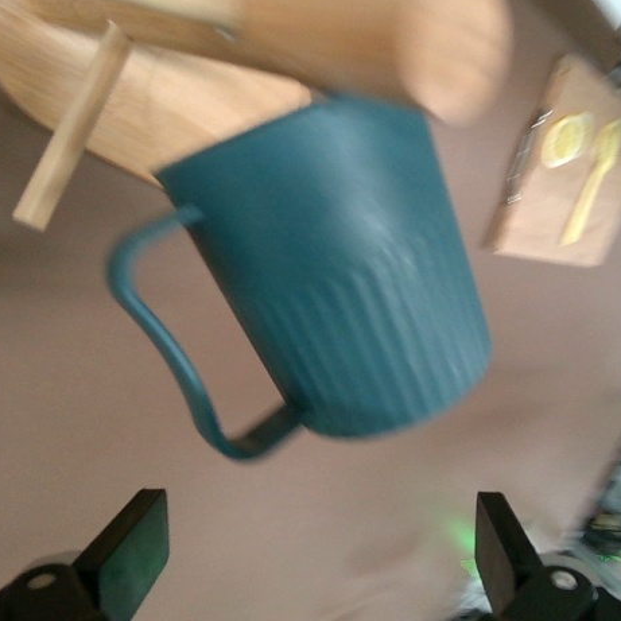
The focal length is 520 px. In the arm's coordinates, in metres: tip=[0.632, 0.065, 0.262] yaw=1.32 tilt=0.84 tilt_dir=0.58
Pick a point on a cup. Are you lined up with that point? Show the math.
Cup: pixel (340, 271)
Where the gripper would land if lowered straight down: (74, 221)
Gap right in the picture ≈ 0.020 m
Gap up in the picture ≈ 0.071 m (as if seen from straight overhead; perspective puts the point's pixel below the landing spot)
Picture right, in the arm's axes = (cos(yaw), sin(yaw)) = (cos(1.32), sin(1.32)) = (0.248, 0.969)
Picture up, in the arm's axes = (-sin(yaw), cos(yaw)) = (-0.969, 0.248)
Move = gap right * picture right + gap up * picture up = 0.020 * (0.248, 0.969) + 0.071 * (-0.969, 0.248) = (-0.064, 0.037) m
New position = tip + move = (0.632, 0.065) + (-0.064, 0.037) = (0.568, 0.102) m
Length of the move = sqrt((-0.064)^2 + 0.037^2) = 0.074 m
Lined up (within 0.02 m)? 0.074 >= 0.02, so no
